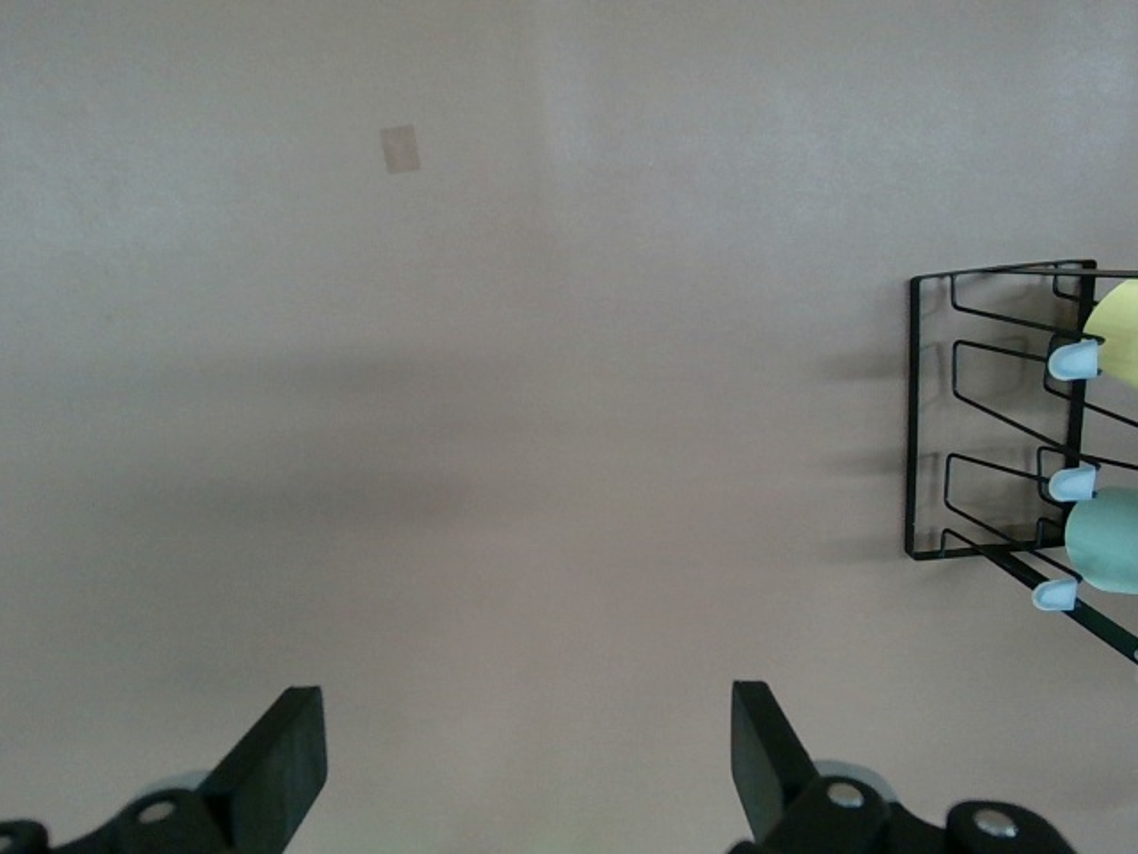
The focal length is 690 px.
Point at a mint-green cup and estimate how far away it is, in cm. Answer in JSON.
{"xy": [1099, 534], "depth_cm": 40.0}
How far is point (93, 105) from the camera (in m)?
0.469
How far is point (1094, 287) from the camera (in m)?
0.501
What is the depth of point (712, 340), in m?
0.512
